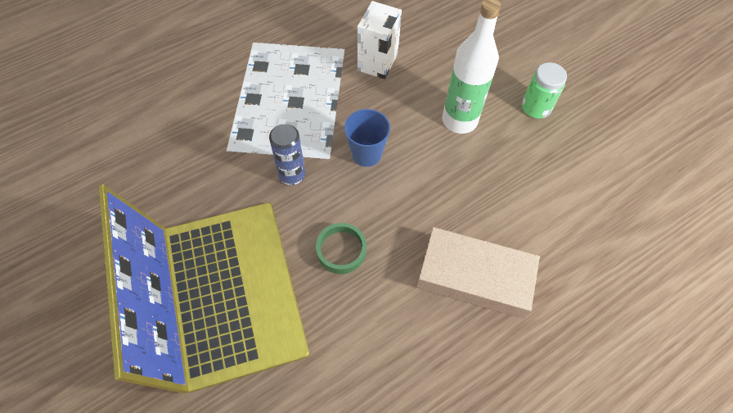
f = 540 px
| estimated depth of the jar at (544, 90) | 1.06 meters. |
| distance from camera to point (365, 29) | 1.08 meters. |
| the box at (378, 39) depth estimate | 1.09 meters. |
